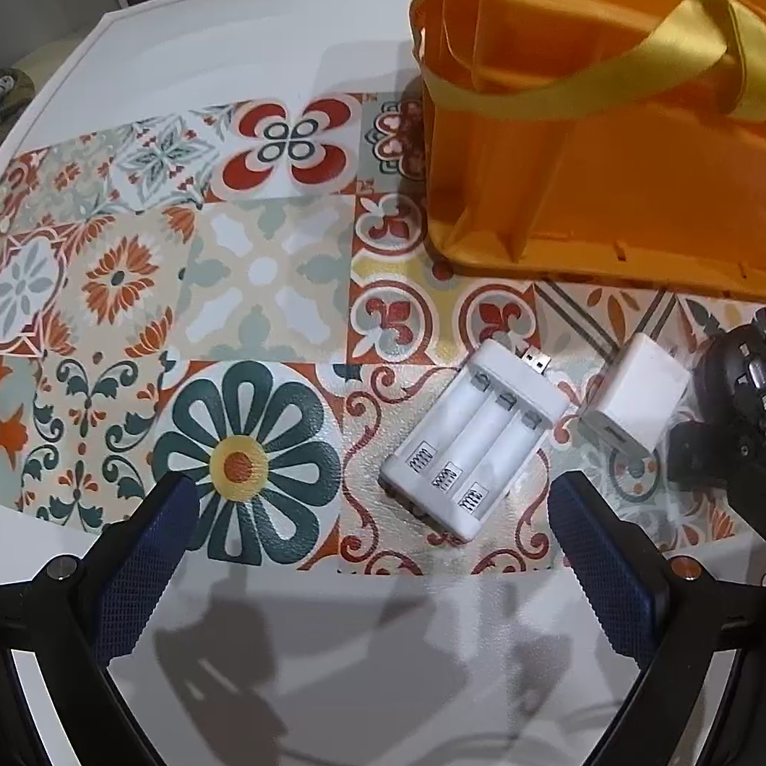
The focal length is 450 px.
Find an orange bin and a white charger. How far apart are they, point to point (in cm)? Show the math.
Orange bin: pixel (629, 113), depth ≈ 11.1 cm
White charger: pixel (460, 459), depth ≈ 17.7 cm
Gap in the image plane ≈ 13.0 cm
Depth gap = 17.7 - 11.1 = 6.6 cm
Distance = √(gap in the image plane² + depth gap²) = √(13.0² + 6.6²) = 14.6 cm
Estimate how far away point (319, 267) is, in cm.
22.1
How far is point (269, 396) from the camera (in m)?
0.198
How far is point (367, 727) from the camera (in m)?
0.144
